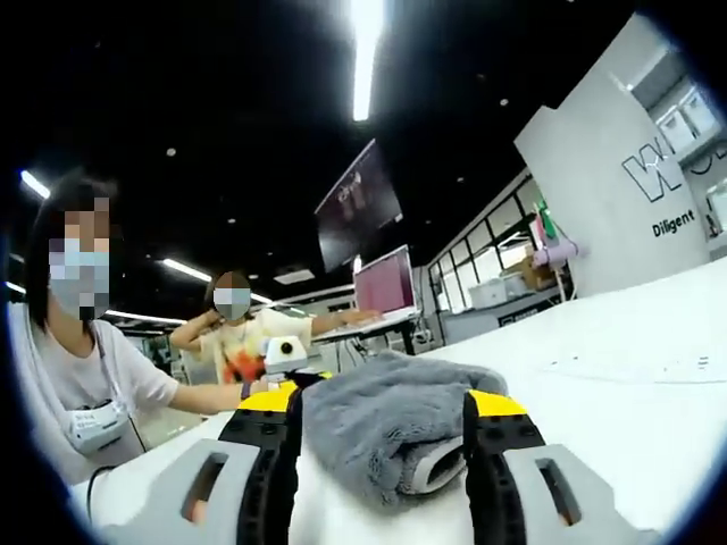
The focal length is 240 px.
Measured from the camera, pixel 511,215 is 12.0 feet away.
The range from the camera to pixel 482,310 is 7.3 feet.
From the viewpoint of this photo, pixel 386,144 is 7.8 feet away.
Out of pixel 550,362 and pixel 374,98, closest to the camera is pixel 550,362.
Out of pixel 543,283 and pixel 569,256, the one further from the camera is pixel 543,283.
